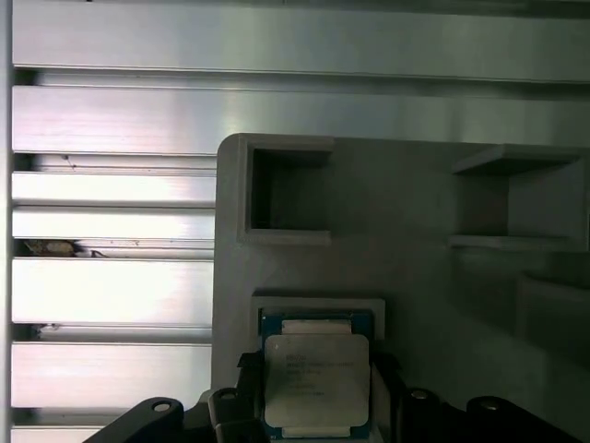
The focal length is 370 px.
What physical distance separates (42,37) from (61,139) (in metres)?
0.049

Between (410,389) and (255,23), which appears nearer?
(410,389)

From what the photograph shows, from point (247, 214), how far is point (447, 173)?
0.319 ft

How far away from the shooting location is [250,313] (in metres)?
0.155

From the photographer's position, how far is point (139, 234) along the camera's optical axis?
173 mm

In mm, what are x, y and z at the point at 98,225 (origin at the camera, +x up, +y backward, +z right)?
(0, -172, -94)

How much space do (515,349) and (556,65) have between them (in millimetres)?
138

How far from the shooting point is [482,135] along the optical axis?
0.572 ft

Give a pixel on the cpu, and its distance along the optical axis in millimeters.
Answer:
(316,382), 141 millimeters

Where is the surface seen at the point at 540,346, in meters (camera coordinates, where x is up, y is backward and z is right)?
(-0.056, -0.168, 0.115)

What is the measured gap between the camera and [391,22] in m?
0.174

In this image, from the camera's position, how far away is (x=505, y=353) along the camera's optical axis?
17.1 cm

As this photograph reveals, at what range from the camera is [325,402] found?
14.2 cm

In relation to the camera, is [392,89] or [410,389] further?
[392,89]

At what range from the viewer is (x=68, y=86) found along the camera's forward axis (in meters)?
0.171

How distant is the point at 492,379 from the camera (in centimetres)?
17.1

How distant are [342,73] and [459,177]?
0.074m

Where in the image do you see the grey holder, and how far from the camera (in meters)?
[415,278], 0.169 meters
